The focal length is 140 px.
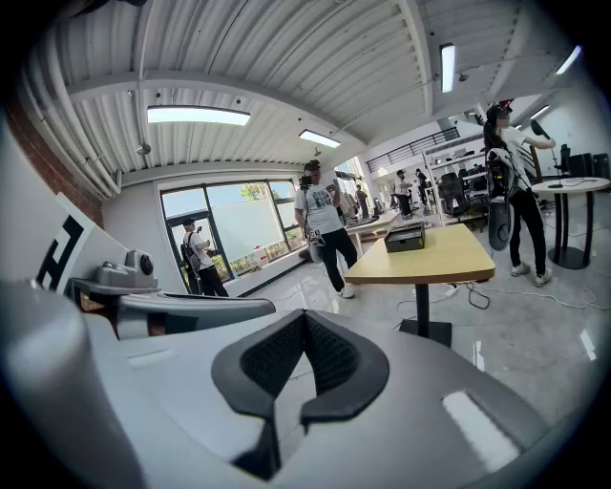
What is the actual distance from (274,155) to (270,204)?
6.211 metres

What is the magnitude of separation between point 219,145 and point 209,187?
5240 mm

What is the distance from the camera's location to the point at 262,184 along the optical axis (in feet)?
59.095

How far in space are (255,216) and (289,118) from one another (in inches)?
436.85

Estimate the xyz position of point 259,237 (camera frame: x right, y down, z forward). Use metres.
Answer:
(-5.409, -0.383, 16.899)

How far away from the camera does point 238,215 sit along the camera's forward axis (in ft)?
51.604

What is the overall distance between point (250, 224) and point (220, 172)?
677.6cm

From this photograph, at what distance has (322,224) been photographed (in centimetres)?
736.8

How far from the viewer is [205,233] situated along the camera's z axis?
44.265 ft

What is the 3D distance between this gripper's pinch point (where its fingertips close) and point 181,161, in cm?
1677.9

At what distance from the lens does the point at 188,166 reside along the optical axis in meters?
10.697

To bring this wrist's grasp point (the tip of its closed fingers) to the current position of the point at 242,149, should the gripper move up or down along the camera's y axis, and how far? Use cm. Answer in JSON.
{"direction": "up", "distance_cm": 914.6}

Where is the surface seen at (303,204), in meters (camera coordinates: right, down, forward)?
(-0.066, -1.796, 7.161)

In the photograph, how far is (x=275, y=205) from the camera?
18.629 metres

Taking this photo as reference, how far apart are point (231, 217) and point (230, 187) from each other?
11.934ft

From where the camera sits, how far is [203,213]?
1338.0cm

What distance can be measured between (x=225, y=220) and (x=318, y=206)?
12097 mm

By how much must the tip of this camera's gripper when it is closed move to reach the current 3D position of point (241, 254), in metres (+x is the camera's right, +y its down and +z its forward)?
(-7.066, 1.512, 15.289)

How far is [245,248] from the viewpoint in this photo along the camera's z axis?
15761mm

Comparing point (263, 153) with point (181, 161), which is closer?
point (181, 161)

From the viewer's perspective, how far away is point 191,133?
761.9cm

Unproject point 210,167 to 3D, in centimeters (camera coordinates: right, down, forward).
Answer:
(-941.6, -732.1, 1216.7)
